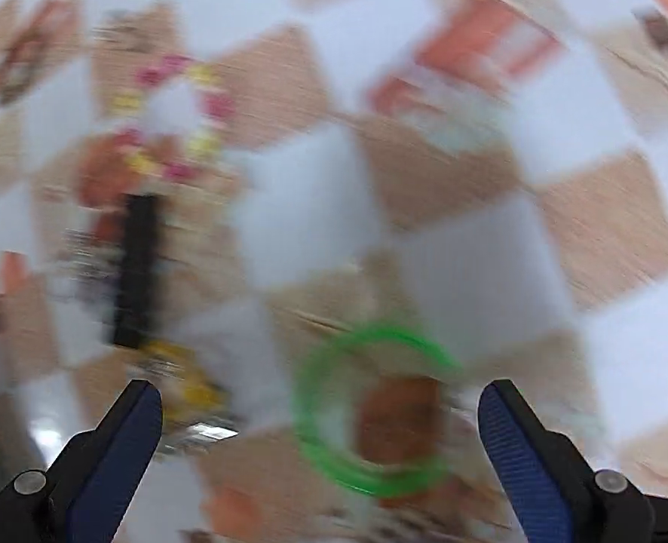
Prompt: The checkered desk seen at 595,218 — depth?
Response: Roughly 18.8cm.

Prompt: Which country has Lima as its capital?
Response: Peru

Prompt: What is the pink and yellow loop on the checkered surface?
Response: A ring of beads, possibly a bracelet

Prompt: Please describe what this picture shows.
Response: The picture is a blurry view past two gripper fingers of a checkered surface strewn with assorted small items, including a green ring, a beaded loop and a black strip.

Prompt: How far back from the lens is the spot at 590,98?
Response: About 19.0cm.

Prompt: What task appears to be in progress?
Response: A gripper appears to be positioned over scattered items, possibly to pick one up.

